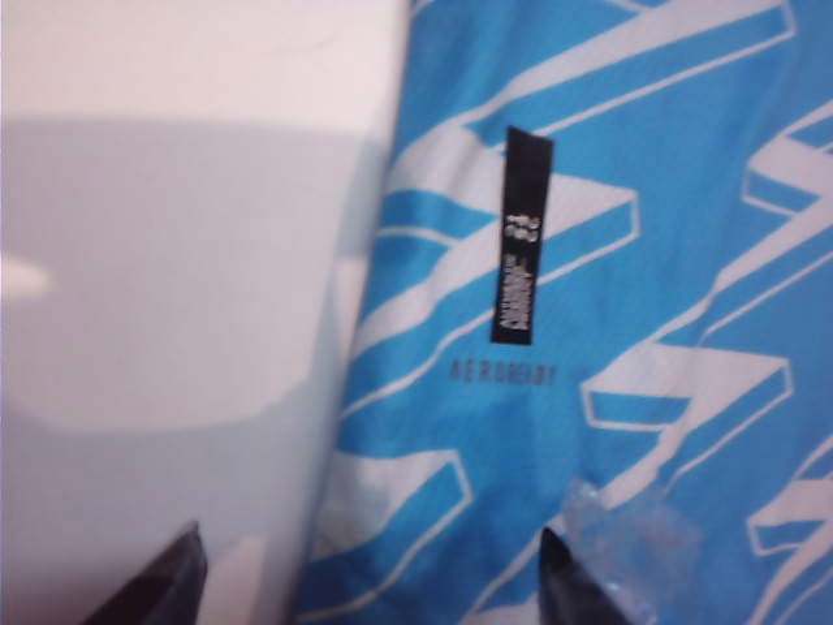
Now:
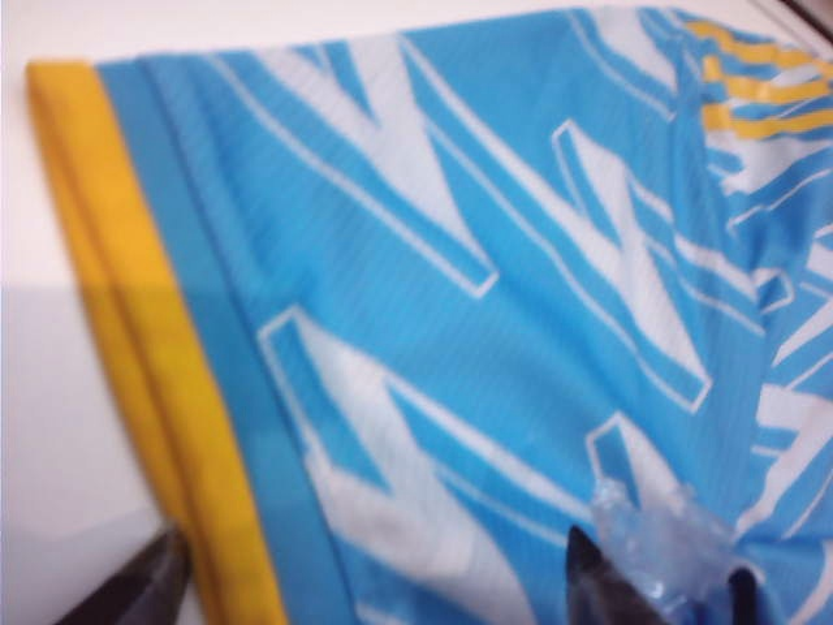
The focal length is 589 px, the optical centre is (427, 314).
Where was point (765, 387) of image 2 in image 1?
out of view
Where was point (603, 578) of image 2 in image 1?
on the gripper
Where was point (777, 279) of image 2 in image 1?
out of view
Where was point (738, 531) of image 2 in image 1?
out of view
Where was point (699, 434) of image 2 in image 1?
out of view
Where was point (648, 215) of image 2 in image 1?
out of view
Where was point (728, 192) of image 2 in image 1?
out of view
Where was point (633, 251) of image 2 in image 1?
out of view
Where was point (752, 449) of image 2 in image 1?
out of view
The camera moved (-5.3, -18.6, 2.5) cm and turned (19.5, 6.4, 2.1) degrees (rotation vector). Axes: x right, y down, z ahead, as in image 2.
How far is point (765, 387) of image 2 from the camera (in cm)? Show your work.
In image 1: out of view, so can't triangulate
Estimated depth ≈ 20.9 cm
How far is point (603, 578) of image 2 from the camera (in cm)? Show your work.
In image 1: it moves with the camera, so can't triangulate
Estimated depth ≈ 8.3 cm
